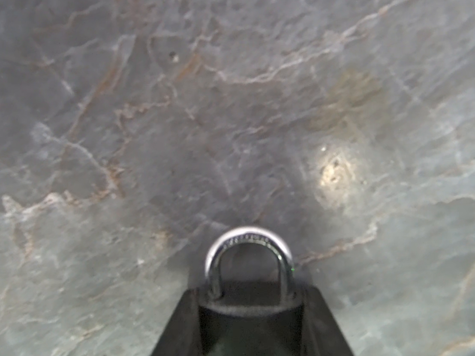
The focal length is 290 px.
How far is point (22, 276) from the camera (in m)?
0.09
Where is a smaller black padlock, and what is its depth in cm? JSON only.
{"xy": [249, 312], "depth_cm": 8.1}
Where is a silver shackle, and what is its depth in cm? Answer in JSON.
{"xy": [249, 234], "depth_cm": 8.9}
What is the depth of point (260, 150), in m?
0.08
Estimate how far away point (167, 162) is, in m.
0.08
